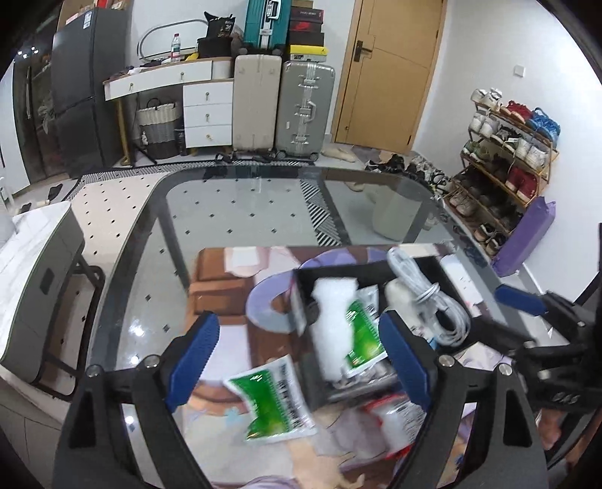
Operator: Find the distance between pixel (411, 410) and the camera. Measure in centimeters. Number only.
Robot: 16
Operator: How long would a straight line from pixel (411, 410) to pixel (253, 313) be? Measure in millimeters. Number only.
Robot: 196
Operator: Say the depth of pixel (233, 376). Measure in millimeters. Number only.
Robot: 191
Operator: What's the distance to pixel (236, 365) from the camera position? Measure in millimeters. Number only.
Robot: 201
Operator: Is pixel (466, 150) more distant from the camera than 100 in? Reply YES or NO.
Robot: NO
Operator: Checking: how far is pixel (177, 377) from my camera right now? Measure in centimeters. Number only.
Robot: 6
